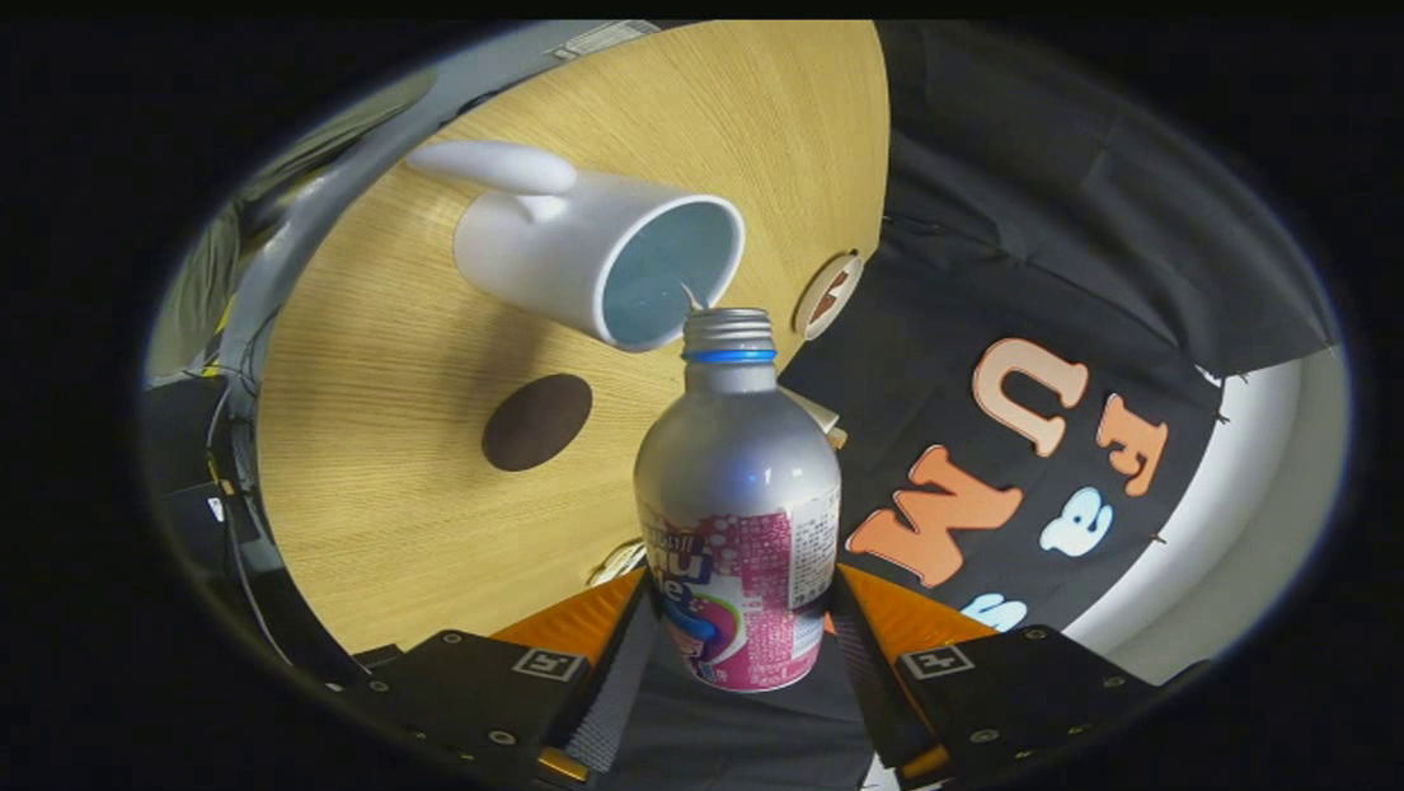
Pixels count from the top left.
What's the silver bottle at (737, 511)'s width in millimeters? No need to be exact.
62
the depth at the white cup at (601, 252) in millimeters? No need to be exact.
123
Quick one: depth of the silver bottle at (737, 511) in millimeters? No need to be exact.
107
